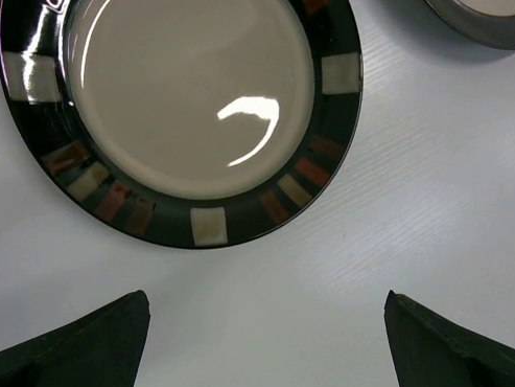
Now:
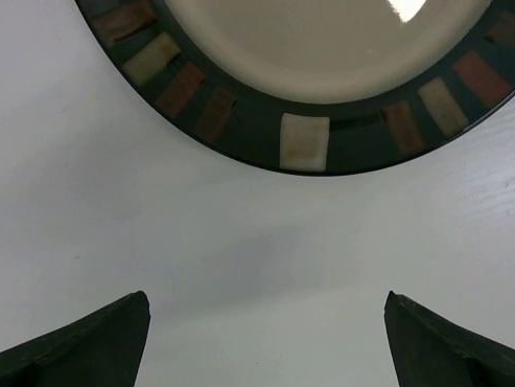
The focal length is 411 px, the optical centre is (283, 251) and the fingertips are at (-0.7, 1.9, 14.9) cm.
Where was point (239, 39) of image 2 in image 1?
[152, 163]
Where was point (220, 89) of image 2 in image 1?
[142, 197]
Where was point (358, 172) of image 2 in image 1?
[249, 240]
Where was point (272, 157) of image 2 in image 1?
[188, 239]
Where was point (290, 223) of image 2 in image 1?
[203, 291]
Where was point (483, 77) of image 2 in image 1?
[313, 171]
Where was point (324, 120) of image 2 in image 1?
[220, 209]
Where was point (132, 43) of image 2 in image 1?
[73, 172]
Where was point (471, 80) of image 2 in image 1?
[307, 173]
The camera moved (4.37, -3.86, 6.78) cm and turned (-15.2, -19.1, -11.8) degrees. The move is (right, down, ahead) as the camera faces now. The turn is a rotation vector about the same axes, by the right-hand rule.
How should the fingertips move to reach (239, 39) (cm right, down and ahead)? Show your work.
Same point in image 1: (152, 163)
Lens distortion: small
With the camera's turn undone = (152, 163) rotated by (15.2, 19.1, 11.8) degrees = (321, 33)
Disparity in x = 321 - 239 = 82 px
Pixels from centre = 321 - 283 = 38 px
Depth = (focal length × move right - pixels from centre × move ahead) / disparity = (411 × 4.37 - 38 × 6.78) / 82 = (1796.07 - 257.64) / 82 = 1538.43 / 82 = 18.8 cm
Right of the camera = (x - centre x) × depth / focal length = (239 - 283) × 18.8 / 411 = -2.0 cm
Down from the camera = (y - centre y) × depth / focal length = (39 - 251) × 18.8 / 411 = -9.7 cm
From the fingertips = (right, down, depth) - fingertips = (-2.0, -9.7, 18.8) - (-0.7, 1.9, 14.9) = (-1.3, -11.6, 3.9) cm
If I closed now, would that point be between the fingertips? no
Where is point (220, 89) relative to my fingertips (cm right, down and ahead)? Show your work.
Same point in image 1: (142, 197)
Lens distortion: small
With the camera's turn undone = (142, 197) rotated by (15.2, 19.1, 11.8) degrees = (305, 70)
Disparity in x = 305 - 220 = 85 px
Pixels from centre = 305 - 283 = 22 px
Depth = (focal length × move right - pixels from centre × move ahead) / disparity = (411 × 4.37 - 22 × 6.78) / 85 = (1796.07 - 149.16) / 85 = 1646.91 / 85 = 19.4 cm
Right of the camera = (x - centre x) × depth / focal length = (220 - 283) × 19.4 / 411 = -3.0 cm
Down from the camera = (y - centre y) × depth / focal length = (89 - 251) × 19.4 / 411 = -7.6 cm
From the fingertips = (right, down, depth) - fingertips = (-3.0, -7.6, 19.4) - (-0.7, 1.9, 14.9) = (-2.3, -9.5, 4.5) cm
If I closed now, would that point be between the fingertips? no
